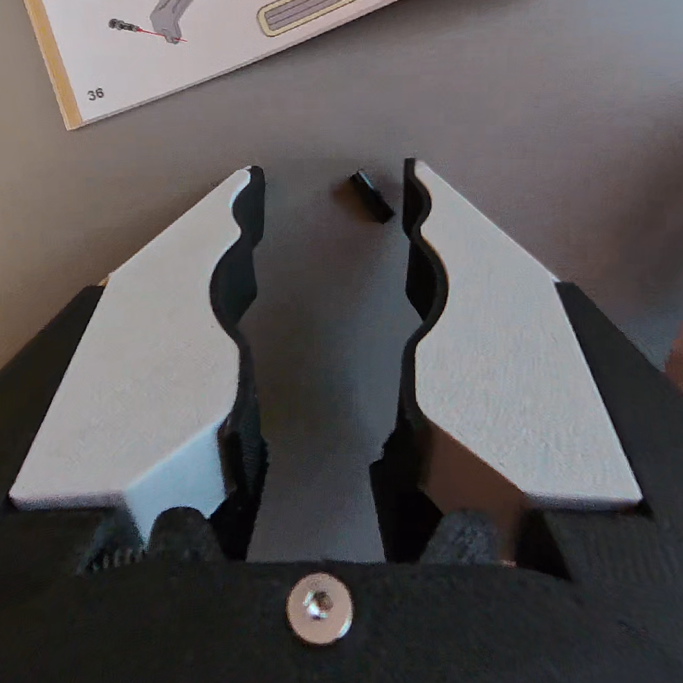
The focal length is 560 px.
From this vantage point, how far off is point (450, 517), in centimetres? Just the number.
6.7

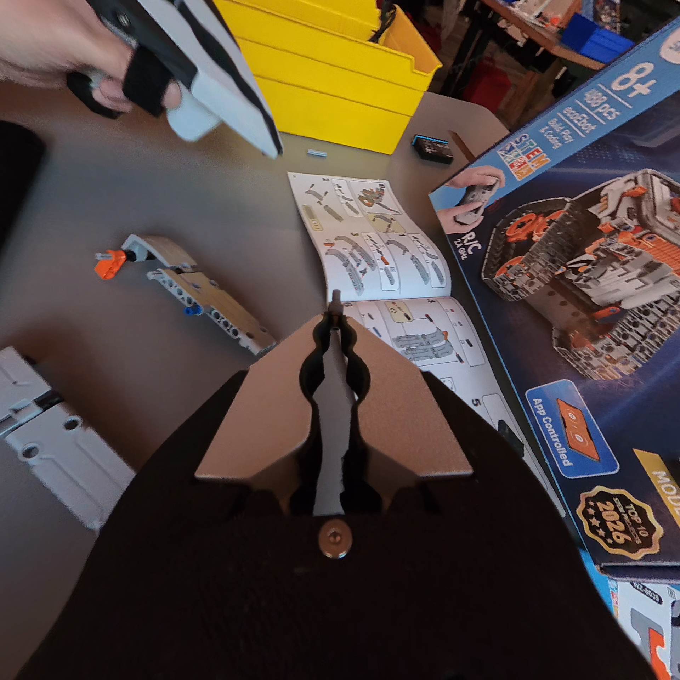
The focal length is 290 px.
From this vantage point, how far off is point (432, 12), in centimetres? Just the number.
287.9

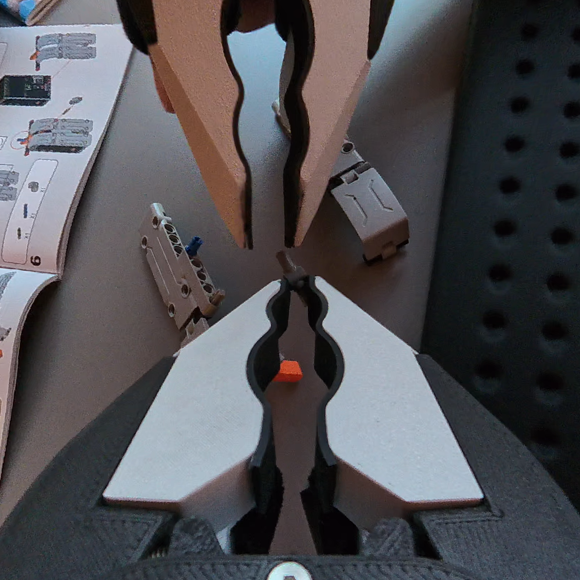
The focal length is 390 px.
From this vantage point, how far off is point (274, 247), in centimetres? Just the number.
21.7

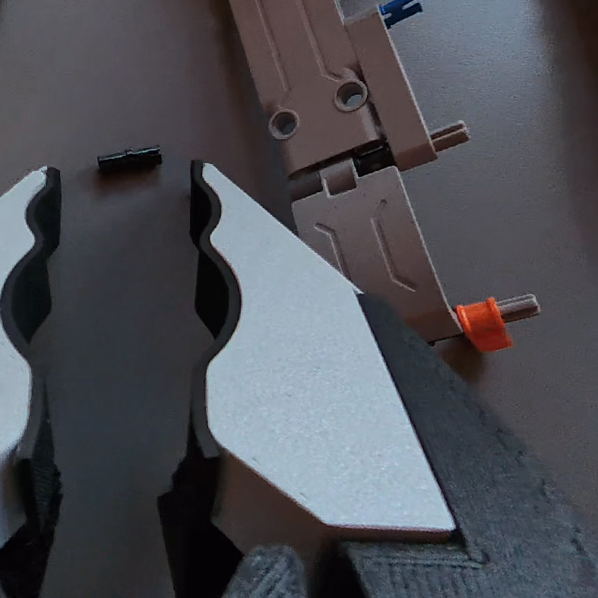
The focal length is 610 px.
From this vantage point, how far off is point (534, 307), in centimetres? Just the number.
15.2

